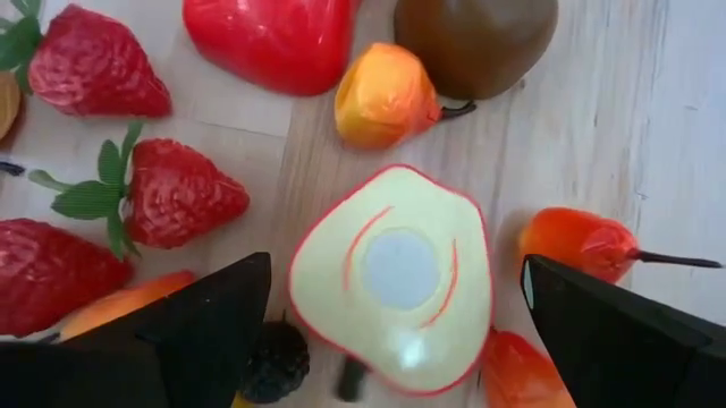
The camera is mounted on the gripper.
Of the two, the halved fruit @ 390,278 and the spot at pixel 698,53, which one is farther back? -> the spot at pixel 698,53
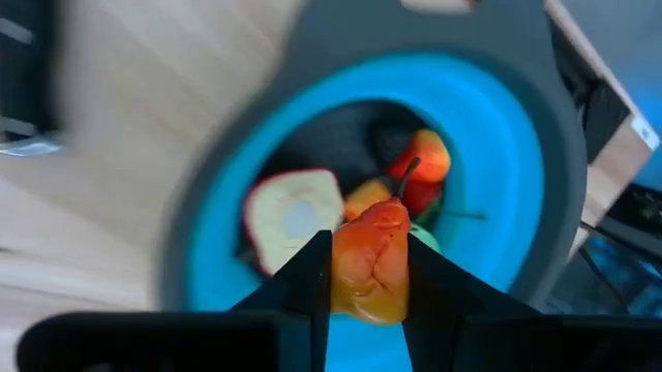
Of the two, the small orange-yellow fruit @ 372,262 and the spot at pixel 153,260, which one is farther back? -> the spot at pixel 153,260
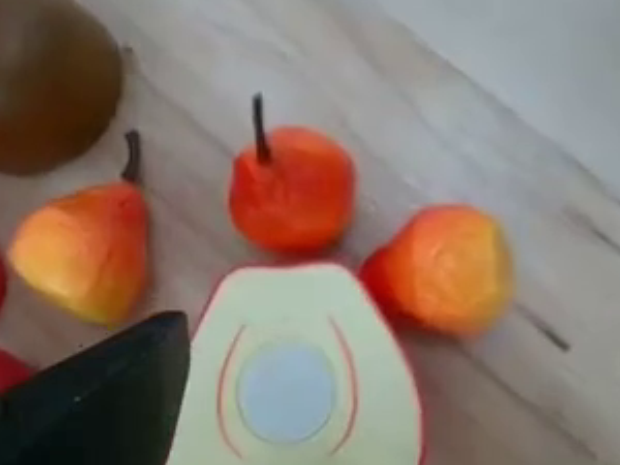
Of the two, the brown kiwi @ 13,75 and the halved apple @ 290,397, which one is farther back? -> the brown kiwi
